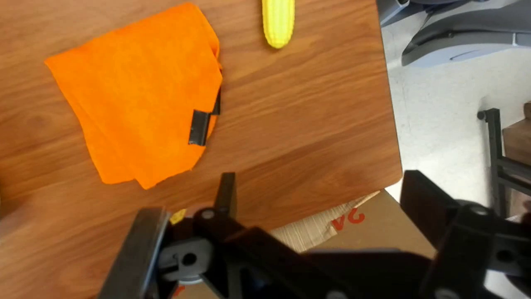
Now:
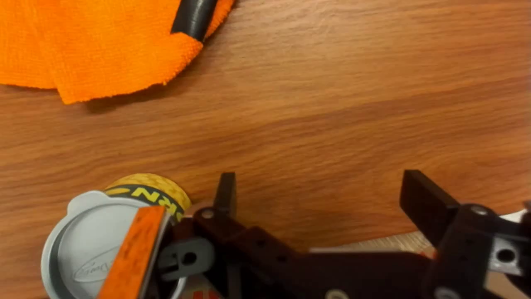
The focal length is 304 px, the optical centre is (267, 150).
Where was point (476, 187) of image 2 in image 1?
[368, 177]
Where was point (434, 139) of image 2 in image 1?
[340, 157]
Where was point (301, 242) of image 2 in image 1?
[275, 224]
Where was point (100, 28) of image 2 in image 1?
[151, 147]
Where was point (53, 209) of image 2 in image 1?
hidden
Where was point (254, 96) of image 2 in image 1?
[236, 158]
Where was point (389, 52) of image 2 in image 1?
[306, 119]
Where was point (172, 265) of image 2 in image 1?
on the gripper
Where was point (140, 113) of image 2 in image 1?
[178, 180]
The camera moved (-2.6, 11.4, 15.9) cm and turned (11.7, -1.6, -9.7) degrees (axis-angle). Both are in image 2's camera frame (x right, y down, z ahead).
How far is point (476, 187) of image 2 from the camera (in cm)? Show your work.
Match in image 1: (368, 177)
Lens distortion: small
With the camera's turn undone = (368, 177) rotated by (-11.7, 1.6, 9.7) degrees = (371, 261)
Disparity in x = 371 − 476 = -105 px
Pixels from centre = 371 − 267 = 104 px
Depth = (focal length × move right − pixels from centre × move ahead) ÷ disparity = (304 × (-2.6) − 104 × 15.9) ÷ (-105) = (-790.4 − 1653.6) ÷ (-105) = -2444 ÷ (-105) = 23.3 cm
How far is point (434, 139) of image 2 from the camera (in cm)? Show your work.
Match in image 1: (340, 157)
Lens distortion: small
With the camera's turn undone = (340, 157) rotated by (-11.7, 1.6, 9.7) degrees = (344, 234)
Disparity in y = 234 − 139 = 95 px
Pixels from centre = 234 − 150 = 84 px
Depth = (focal length × move down − pixels from centre × move ahead) ÷ disparity = (304 × 11.4 − 84 × 15.9) ÷ 95 = (3465.6 − 1335.6) ÷ 95 = 2130 ÷ 95 = 22.4 cm
